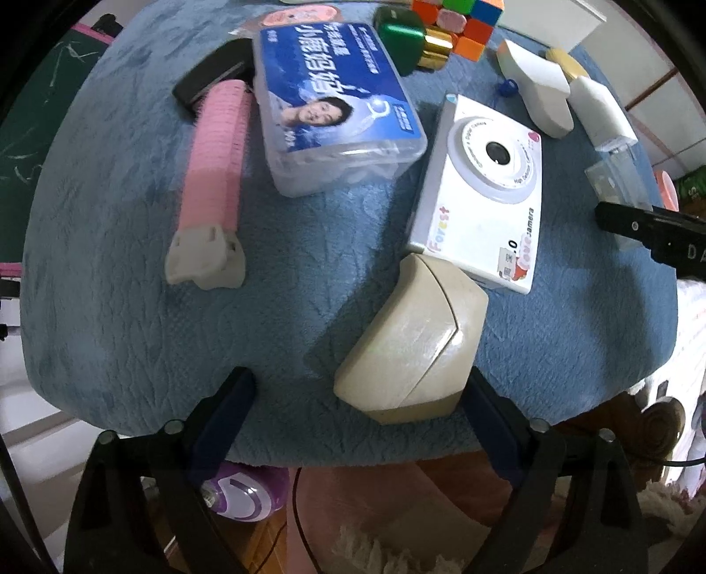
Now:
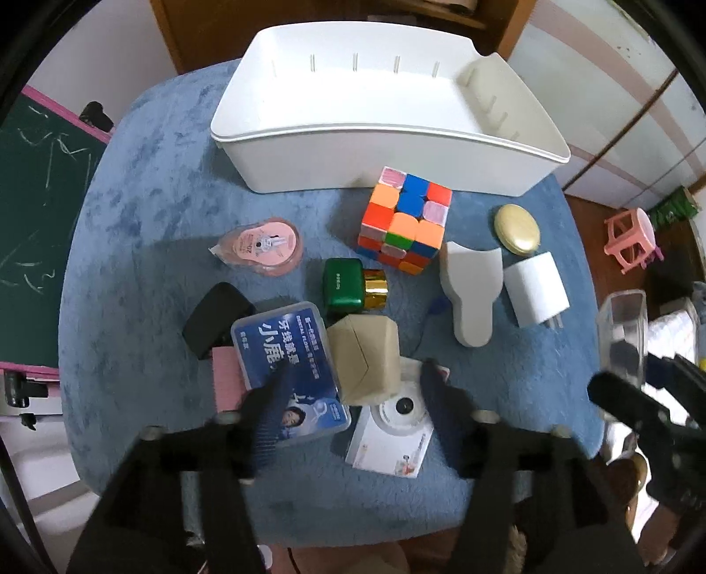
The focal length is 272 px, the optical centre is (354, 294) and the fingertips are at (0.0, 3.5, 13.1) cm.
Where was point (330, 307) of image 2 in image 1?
[386, 36]
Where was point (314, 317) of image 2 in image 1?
[371, 30]
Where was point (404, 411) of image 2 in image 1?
[499, 161]
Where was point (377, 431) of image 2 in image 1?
[461, 185]
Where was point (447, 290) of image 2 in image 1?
[513, 75]
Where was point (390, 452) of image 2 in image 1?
[487, 228]
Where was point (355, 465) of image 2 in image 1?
[430, 249]
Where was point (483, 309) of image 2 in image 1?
[559, 99]
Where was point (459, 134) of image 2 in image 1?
out of view
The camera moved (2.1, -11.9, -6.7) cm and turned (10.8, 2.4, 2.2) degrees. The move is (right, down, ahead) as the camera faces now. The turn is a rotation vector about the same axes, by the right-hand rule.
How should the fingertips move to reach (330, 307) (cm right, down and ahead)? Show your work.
In image 1: (386, 36)
Lens distortion: too large to triangulate
Depth ~ 17.3 cm
Right of the camera = (x - centre x) * depth / focal length = (330 - 354) * 17.3 / 272 = -1.5 cm
Down from the camera = (y - centre y) * depth / focal length = (307 - 294) * 17.3 / 272 = 0.8 cm
Offset = (right, down, depth) - fingertips = (-1.5, 0.8, 17.3) - (0.0, 3.5, 13.1) = (-1.5, -2.7, 4.2) cm
Between the fingers? no
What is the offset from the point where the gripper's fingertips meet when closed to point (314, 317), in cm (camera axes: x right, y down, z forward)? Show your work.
In image 1: (371, 30)
Lens distortion: too large to triangulate
Depth ~ 16.6 cm
Right of the camera = (x - centre x) * depth / focal length = (314 - 354) * 16.6 / 272 = -2.4 cm
Down from the camera = (y - centre y) * depth / focal length = (317 - 294) * 16.6 / 272 = 1.4 cm
Offset = (right, down, depth) - fingertips = (-2.4, 1.4, 16.6) - (0.0, 3.5, 13.1) = (-2.4, -2.1, 3.5) cm
Between the fingers? no
